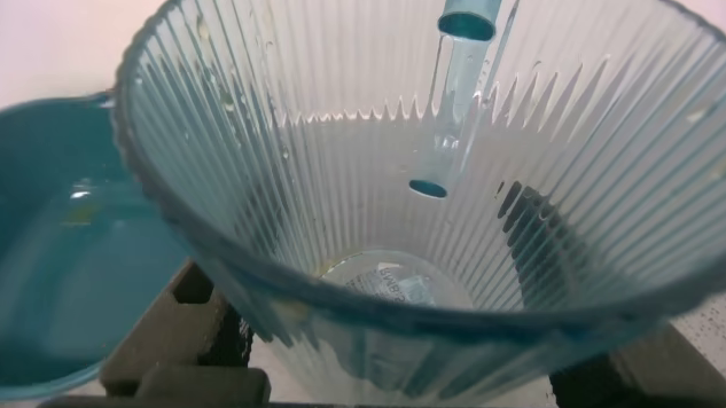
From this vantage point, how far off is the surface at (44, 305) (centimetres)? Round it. 27
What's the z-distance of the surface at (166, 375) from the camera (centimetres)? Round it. 6
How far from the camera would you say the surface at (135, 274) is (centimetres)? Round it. 28
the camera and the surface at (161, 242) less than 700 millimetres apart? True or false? True.
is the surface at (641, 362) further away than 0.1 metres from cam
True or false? False.
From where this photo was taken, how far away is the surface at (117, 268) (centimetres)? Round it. 29
